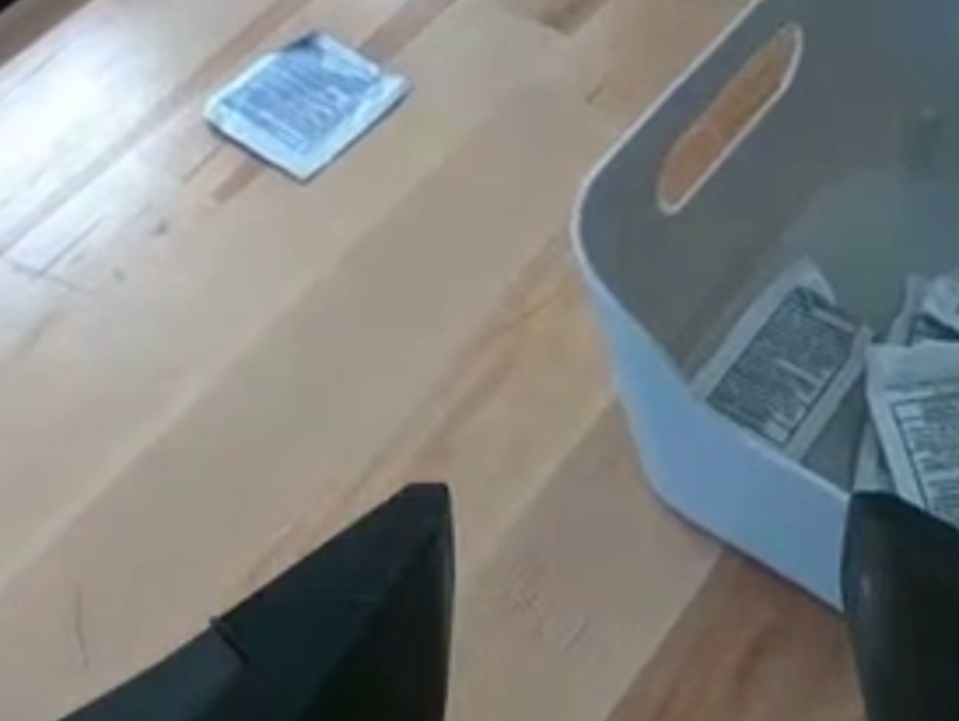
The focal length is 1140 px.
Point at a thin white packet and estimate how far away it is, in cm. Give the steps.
Location: (778, 376)
Opposite edges: (741, 320), (845, 397)
Span in pixels = sqrt((845 - 741)^2 + (397 - 320)^2) = 129 px
Real span ≈ 3.2 cm
Depth = focal length * real span / span in pixels = 1140 * 3.2 / 129 = 28.3 cm
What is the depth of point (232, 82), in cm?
36.2
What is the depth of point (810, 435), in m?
0.265
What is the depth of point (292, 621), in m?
0.076
